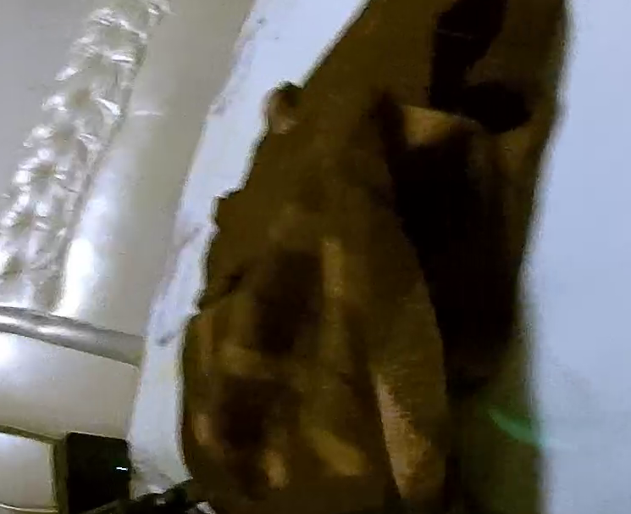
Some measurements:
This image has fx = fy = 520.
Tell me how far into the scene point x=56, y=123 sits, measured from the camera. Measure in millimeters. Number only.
1397
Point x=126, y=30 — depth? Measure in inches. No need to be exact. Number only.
60
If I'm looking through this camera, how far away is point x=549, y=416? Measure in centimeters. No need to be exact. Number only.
12
